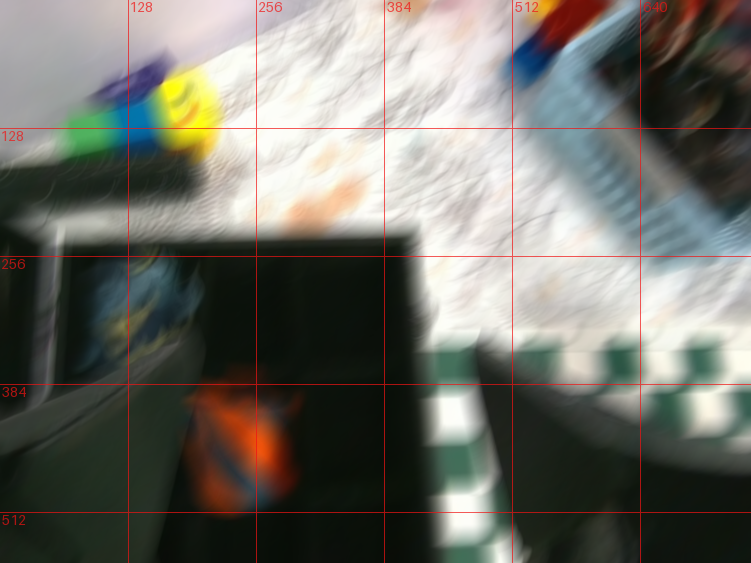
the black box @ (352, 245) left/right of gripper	right
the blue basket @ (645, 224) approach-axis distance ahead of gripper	0.235 meters
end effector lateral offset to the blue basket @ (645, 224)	0.268 meters right
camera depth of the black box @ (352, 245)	0.365 meters
